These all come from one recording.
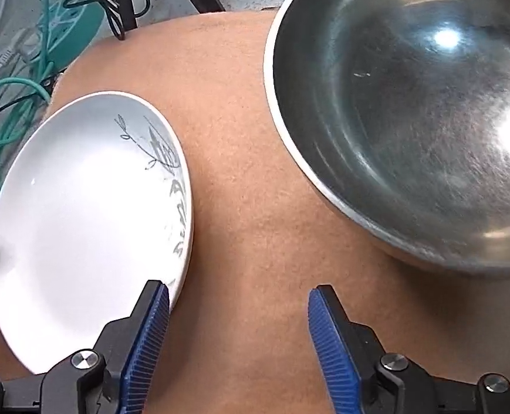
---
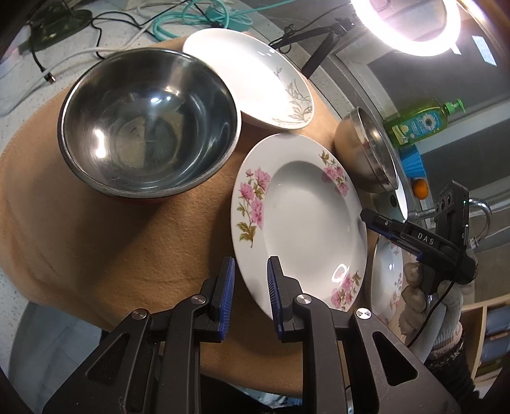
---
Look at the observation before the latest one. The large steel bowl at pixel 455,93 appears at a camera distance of 13.2 centimeters.
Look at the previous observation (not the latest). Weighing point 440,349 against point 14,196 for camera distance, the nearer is point 440,349.
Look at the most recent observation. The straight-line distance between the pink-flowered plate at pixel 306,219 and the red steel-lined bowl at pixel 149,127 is 17.2 centimeters.
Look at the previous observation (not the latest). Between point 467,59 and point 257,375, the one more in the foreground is point 467,59.
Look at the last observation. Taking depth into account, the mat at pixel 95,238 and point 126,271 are 3.1 centimeters apart.
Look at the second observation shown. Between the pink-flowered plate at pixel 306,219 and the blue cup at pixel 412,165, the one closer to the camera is the pink-flowered plate.
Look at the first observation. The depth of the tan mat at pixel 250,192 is 18.5 centimeters.
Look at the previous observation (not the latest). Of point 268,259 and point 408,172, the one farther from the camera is point 268,259.
